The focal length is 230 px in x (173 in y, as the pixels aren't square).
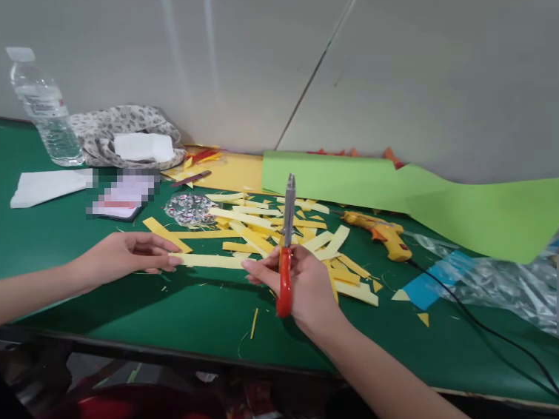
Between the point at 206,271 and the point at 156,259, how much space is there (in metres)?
0.090

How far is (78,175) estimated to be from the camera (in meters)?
0.353

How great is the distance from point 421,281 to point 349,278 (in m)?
0.128

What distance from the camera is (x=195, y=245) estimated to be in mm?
326

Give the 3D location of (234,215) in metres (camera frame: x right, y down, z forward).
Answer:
(-0.073, 0.012, 0.392)

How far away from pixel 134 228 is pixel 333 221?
1.176ft

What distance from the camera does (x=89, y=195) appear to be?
31.6cm

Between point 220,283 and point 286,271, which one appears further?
point 220,283

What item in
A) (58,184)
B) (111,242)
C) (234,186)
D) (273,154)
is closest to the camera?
(111,242)

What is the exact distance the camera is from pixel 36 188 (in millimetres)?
295

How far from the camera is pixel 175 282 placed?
0.867 ft

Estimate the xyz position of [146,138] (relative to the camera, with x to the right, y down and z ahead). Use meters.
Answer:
(-0.283, -0.210, 0.466)

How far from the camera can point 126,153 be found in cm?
41.1

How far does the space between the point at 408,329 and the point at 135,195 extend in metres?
0.462

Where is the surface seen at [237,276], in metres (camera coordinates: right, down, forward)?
(-0.054, 0.119, 0.306)

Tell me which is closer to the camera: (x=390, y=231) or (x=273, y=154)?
(x=390, y=231)

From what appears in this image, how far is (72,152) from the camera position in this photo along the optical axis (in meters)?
0.375

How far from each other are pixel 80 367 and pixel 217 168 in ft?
2.967

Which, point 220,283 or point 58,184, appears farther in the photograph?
point 58,184

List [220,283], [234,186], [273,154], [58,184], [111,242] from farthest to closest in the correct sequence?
[273,154] > [234,186] > [58,184] > [220,283] > [111,242]

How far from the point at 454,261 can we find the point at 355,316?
0.264 metres

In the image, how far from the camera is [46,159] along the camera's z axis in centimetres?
37.4

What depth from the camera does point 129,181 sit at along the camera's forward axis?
0.362 m
